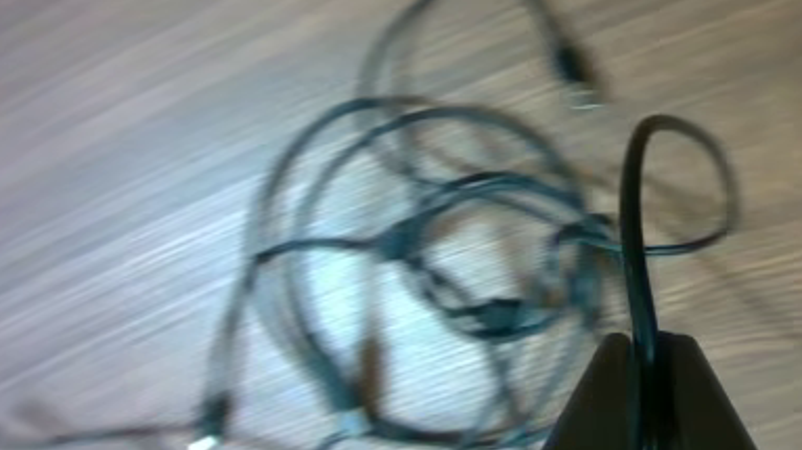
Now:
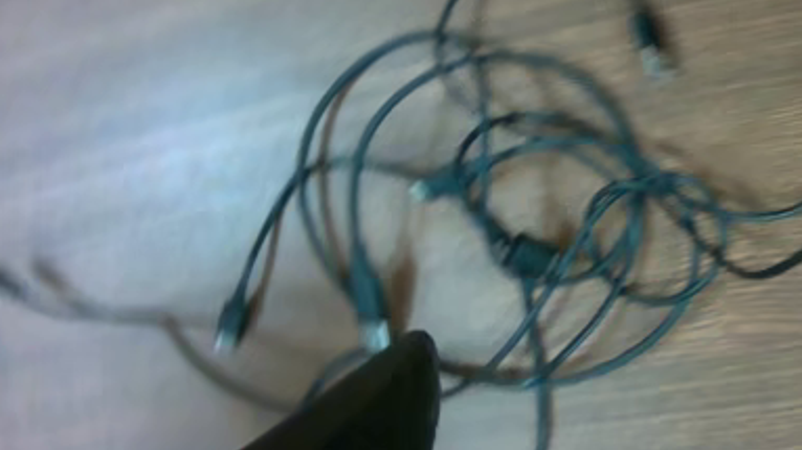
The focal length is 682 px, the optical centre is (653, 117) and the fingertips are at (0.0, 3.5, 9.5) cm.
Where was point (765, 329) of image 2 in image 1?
[736, 352]
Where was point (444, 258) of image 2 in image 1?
[406, 327]
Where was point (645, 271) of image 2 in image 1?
[608, 307]
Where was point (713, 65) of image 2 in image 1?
[642, 89]
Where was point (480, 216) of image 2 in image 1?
[429, 278]
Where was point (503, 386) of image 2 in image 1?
[487, 447]
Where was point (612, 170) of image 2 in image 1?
[555, 212]
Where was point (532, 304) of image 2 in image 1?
[501, 362]
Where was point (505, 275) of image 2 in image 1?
[467, 336]
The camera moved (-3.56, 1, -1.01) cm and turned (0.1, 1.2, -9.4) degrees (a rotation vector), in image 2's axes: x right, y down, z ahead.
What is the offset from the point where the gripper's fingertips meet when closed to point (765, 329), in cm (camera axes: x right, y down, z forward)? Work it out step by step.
Same point in image 1: (736, 352)
Lens distortion: small
Corrected for the turn = (736, 352) rotated by (-0.1, -1.2, 9.4) degrees = (682, 362)
Shift in x = 682 − 765 = -83 px
Pixels from centre = 682 − 653 = 29 px
Depth = (focal length × move right − pixels from centre × move ahead) ÷ shift = (682 × (-3.56) − 29 × (-1.01)) ÷ (-83) = (-2427.92 − (-29.29)) ÷ (-83) = -2398.63 ÷ (-83) = 28.9 cm
Right of the camera = (x − centre x) × depth ÷ focal length = (765 − 653) × 28.9 ÷ 682 = 4.7 cm
Down from the camera = (y − centre y) × depth ÷ focal length = (329 − 117) × 28.9 ÷ 682 = 9.0 cm
Offset = (right, down, depth) − fingertips = (4.7, 9.0, 28.9) − (0.0, 3.5, 9.5) = (4.7, 5.5, 19.4) cm
Between the fingers? no
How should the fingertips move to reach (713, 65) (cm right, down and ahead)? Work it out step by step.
Same point in image 1: (642, 89)
Lens distortion: small
Corrected for the turn = (642, 89) rotated by (-0.1, -1.2, 9.4) degrees = (632, 88)
Shift in x = 632 − 713 = -81 px
Pixels from centre = 632 − 653 = -21 px
Depth = (focal length × move right − pixels from centre × move ahead) ÷ shift = (682 × (-3.56) − (-21) × (-1.01)) ÷ (-81) = (-2427.92 − 21.21) ÷ (-81) = -2449.13 ÷ (-81) = 30.2 cm
Right of the camera = (x − centre x) × depth ÷ focal length = (713 − 653) × 30.2 ÷ 682 = 2.7 cm
Down from the camera = (y − centre y) × depth ÷ focal length = (65 − 117) × 30.2 ÷ 682 = -2.3 cm
Offset = (right, down, depth) − fingertips = (2.7, -2.3, 30.2) − (0.0, 3.5, 9.5) = (2.7, -5.8, 20.7) cm
Between the fingers? no
